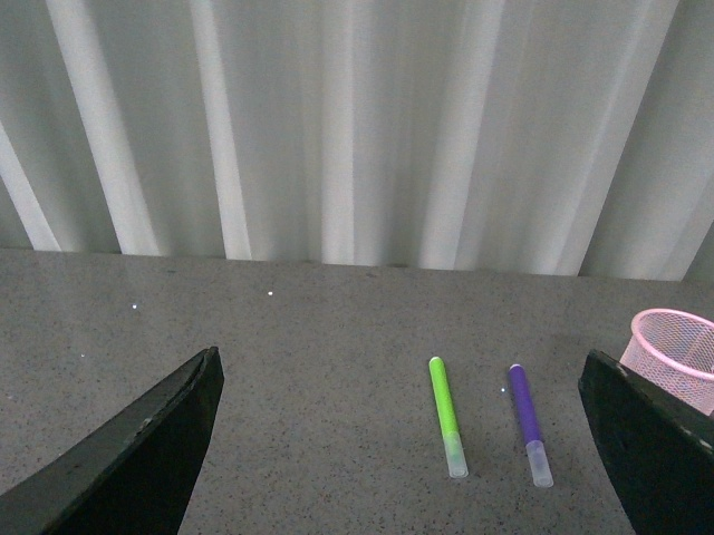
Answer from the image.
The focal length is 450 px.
how much further is the spot at 119,295 than the pink cup at 673,337 from the cam approximately 15.2 centimeters
What's the range from the camera to the spot at 145,185? approximately 60.9 centimeters
How far is the spot at 444,458 from where the picture was taken? approximately 38.1 centimeters
which is deeper the spot at 620,184 or the spot at 620,424 the spot at 620,184
In this image, is the spot at 108,75 over 80 centimeters away from the camera? no
